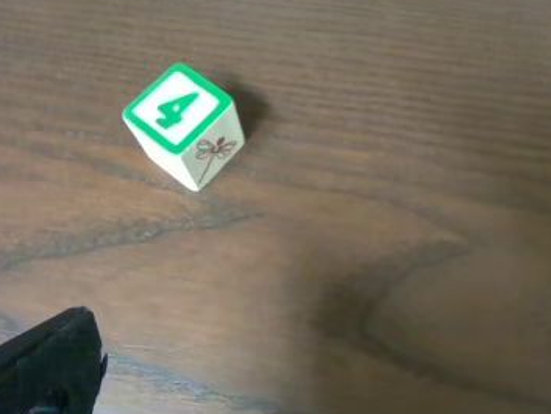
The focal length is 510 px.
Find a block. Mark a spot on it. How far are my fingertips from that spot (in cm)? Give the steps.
Where the fingertips would meet: at (337, 346), depth ≈ 9.5 cm
Block: at (181, 121), depth ≈ 17.7 cm
Ahead = object depth - fingertip depth = 17.7 - 9.5 = 8.2 cm
Right of the fingertips ≈ -5.5 cm
Down from the fingertips ≈ -4.8 cm
Straight-line distance = √(ahead² + right² + down²) = √(8.2² + (-5.5)² + (-4.8)²) = 11.0 cm
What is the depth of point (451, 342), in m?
0.173
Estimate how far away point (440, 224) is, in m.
0.192
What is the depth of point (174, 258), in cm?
18.5
